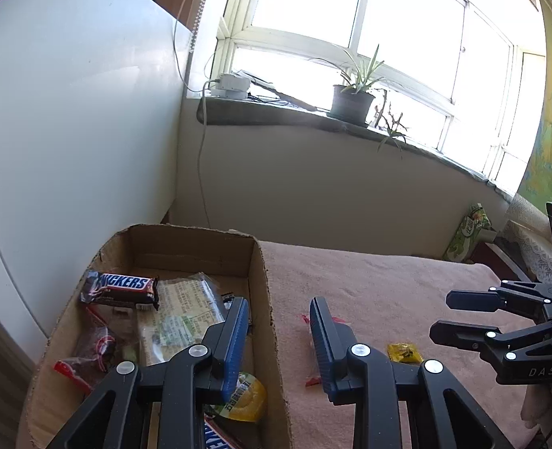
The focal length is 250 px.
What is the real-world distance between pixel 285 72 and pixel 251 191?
89.7cm

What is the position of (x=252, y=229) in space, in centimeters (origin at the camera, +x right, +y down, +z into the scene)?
(-7.6, 1.7, 79.0)

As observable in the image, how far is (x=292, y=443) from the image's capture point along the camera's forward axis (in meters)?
0.096

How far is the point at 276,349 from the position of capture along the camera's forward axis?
0.156 m

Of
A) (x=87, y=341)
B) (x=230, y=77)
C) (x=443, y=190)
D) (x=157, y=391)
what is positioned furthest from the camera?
(x=443, y=190)

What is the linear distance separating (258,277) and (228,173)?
0.512 m

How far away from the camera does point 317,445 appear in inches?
5.31

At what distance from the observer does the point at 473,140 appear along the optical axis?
57.82 inches

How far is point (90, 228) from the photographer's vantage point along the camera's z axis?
0.265m

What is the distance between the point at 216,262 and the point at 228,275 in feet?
0.078

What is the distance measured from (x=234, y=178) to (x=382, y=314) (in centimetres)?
55.6

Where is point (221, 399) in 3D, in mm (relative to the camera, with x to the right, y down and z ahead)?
(-17, 54, 62)

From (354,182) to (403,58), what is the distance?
48.16 inches

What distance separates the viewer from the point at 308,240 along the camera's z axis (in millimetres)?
835

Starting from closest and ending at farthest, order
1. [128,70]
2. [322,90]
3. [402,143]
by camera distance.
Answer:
[128,70]
[402,143]
[322,90]

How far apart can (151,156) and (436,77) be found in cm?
185.4

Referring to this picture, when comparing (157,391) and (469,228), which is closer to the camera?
(157,391)

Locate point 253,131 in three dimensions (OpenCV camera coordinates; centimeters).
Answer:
(-6.4, -26.0, 65.6)

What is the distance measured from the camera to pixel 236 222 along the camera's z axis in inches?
30.40

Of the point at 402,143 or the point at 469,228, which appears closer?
the point at 402,143

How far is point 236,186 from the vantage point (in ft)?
2.364

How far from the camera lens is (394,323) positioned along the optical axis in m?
0.274
